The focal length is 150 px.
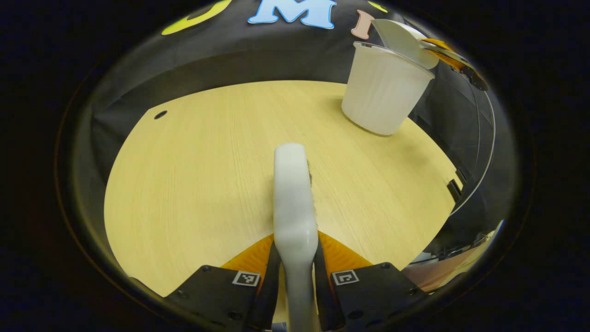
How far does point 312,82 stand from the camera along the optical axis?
0.550m

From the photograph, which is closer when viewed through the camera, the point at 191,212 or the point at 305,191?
the point at 305,191

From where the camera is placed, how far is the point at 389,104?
263 millimetres

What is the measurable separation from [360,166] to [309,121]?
175 mm

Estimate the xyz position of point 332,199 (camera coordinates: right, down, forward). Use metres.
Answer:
(0.059, 0.056, 0.222)

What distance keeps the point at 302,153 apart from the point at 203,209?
6.94 inches

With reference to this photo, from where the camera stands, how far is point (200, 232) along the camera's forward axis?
0.164 metres

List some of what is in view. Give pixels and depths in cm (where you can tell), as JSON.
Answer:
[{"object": "dustpan", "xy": [405, 41]}, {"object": "broom", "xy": [291, 193], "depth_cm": 13.0}, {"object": "garbage bin", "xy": [385, 92], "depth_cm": 24.3}]

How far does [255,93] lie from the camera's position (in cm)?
43.0

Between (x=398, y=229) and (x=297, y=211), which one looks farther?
(x=398, y=229)

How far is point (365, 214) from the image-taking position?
0.209m

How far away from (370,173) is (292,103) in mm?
306

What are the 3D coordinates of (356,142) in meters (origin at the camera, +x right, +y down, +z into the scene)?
(0.142, -0.068, 0.316)

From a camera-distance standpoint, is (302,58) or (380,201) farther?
(302,58)

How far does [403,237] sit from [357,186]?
0.479 feet

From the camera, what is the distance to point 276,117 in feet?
1.127

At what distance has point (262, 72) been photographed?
0.465 metres

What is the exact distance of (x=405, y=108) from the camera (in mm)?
254
